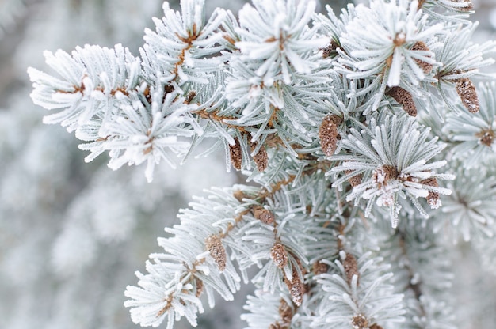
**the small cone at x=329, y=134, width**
10 millimetres

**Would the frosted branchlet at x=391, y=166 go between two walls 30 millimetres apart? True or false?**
false

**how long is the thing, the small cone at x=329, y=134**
21 millimetres

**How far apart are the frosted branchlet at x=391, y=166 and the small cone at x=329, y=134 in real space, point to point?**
36 millimetres

